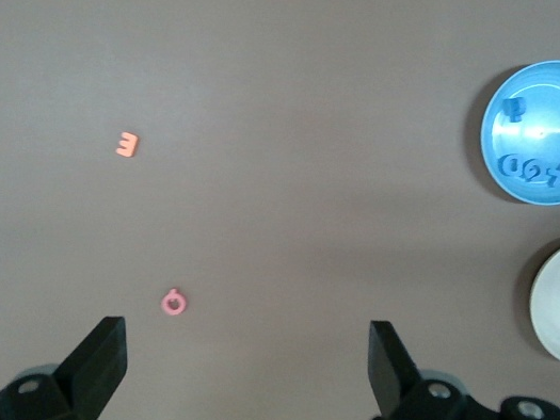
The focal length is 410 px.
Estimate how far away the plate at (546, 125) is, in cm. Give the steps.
Actual size ≈ 19.7 cm
Opposite edges: (546, 62), (546, 204)
Size in pixels = 204 − 62 = 142 px
Depth = focal length × actual size ÷ size in pixels = 410 × 19.7 ÷ 142 = 56.9 cm
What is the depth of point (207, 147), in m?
0.58
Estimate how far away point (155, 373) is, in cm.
61.6
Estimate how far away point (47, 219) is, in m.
0.59
